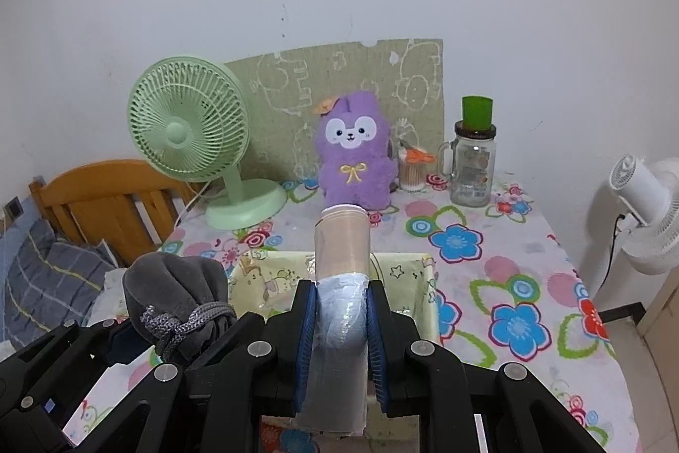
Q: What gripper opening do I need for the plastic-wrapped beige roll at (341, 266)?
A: about 2.5 cm
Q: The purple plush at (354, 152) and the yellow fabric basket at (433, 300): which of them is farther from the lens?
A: the purple plush
